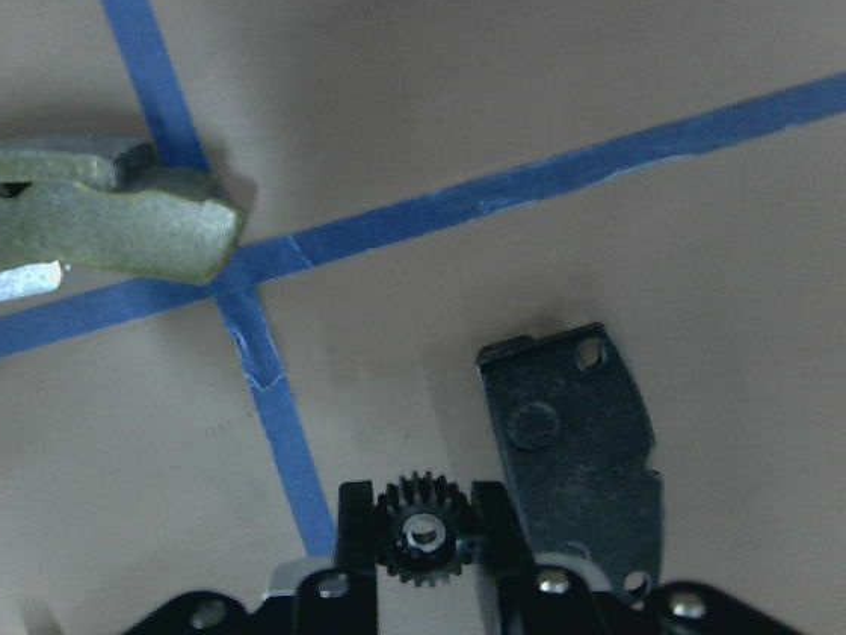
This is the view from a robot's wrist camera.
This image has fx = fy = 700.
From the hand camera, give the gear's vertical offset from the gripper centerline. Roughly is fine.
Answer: up by 1cm
